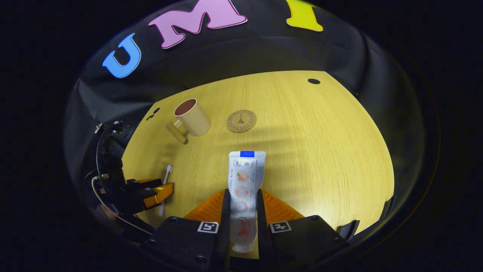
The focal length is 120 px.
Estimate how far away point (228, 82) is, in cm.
52.4
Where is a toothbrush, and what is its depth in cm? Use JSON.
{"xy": [170, 167], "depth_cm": 30.0}
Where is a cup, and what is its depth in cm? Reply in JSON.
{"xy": [190, 114], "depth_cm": 28.9}
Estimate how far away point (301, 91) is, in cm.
36.0
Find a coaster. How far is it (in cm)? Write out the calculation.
Location: (242, 119)
Endpoints: (226, 121), (256, 121)
Size in pixels = 256 - 226 = 30 px
True size ~ 8.7 cm
Depth = focal length * true size / size in pixels = 120 * 8.7 / 30 = 34.8 cm
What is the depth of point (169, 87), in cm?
54.7
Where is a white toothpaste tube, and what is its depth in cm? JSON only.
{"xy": [247, 161], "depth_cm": 13.4}
